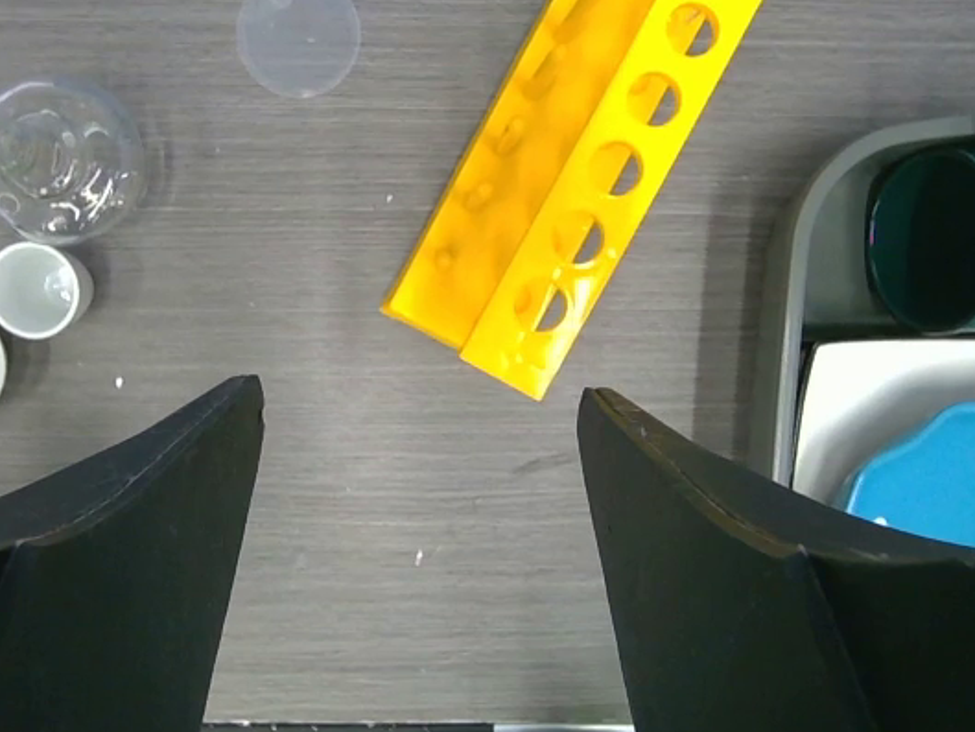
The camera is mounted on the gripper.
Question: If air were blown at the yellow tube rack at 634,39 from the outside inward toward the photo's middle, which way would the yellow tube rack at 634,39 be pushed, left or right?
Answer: left

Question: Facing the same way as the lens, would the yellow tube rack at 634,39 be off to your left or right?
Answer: right

